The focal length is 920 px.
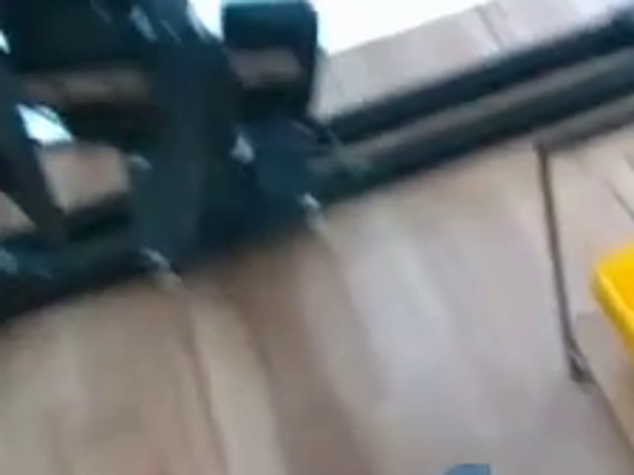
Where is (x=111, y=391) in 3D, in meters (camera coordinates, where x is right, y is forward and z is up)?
(-0.126, 0.615, -0.099)

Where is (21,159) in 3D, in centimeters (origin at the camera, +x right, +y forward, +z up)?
(-11.1, 39.3, 2.8)

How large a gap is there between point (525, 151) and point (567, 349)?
0.187 m

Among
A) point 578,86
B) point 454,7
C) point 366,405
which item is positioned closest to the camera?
point 366,405

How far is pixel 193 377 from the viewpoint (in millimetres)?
603

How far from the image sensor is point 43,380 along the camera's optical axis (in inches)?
25.09

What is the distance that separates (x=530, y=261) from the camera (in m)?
0.589

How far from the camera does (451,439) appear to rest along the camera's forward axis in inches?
20.13

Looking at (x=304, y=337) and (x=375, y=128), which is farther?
(x=375, y=128)

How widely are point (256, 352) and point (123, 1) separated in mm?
267

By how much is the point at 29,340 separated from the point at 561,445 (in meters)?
0.371

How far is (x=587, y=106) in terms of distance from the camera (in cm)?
66.6

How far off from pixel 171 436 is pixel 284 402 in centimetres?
7.1

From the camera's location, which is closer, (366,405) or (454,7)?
(366,405)

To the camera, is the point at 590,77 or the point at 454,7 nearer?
the point at 590,77

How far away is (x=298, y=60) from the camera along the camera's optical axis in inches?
17.04

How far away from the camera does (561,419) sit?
0.493 metres

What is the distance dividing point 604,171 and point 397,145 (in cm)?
15.4

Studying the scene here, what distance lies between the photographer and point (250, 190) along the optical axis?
0.654m

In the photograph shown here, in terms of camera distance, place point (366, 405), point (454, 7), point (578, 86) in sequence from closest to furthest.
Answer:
point (366, 405)
point (578, 86)
point (454, 7)

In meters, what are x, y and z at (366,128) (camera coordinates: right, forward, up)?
(0.040, 0.704, 0.080)

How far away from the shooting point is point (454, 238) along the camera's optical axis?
0.622 metres

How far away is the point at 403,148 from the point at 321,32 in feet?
0.852
